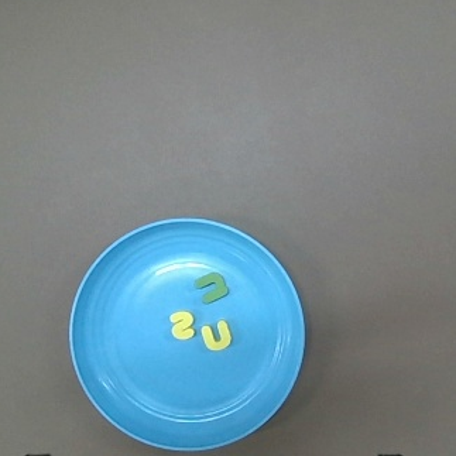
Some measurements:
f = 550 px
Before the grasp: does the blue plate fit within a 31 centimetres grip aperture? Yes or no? yes
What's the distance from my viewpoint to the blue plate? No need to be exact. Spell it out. forty-eight centimetres
